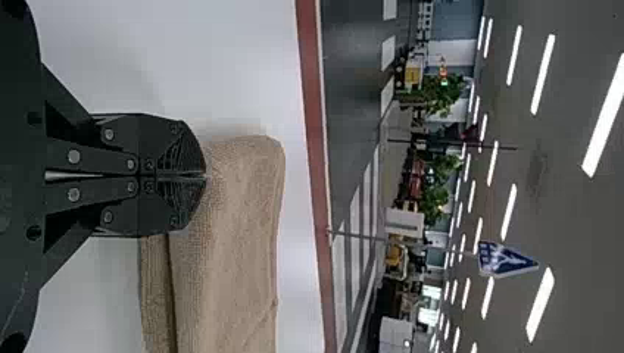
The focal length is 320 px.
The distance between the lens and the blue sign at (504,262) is 115 inches.
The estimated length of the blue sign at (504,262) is 18 inches.
